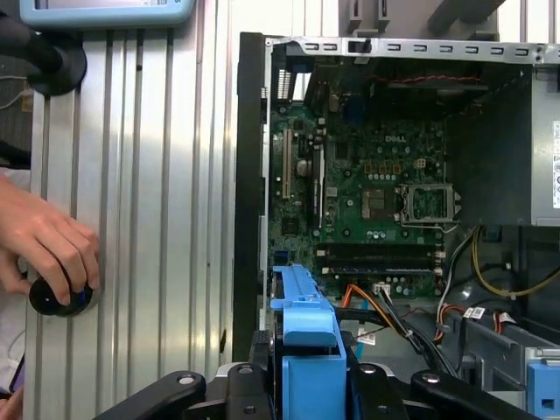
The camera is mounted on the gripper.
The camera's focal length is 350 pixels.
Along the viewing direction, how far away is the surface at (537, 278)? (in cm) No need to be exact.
42cm.
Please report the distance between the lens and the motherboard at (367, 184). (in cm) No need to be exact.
44cm.
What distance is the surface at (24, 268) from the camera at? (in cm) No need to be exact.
42cm.
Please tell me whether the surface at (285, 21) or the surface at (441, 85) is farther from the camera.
The surface at (285, 21).
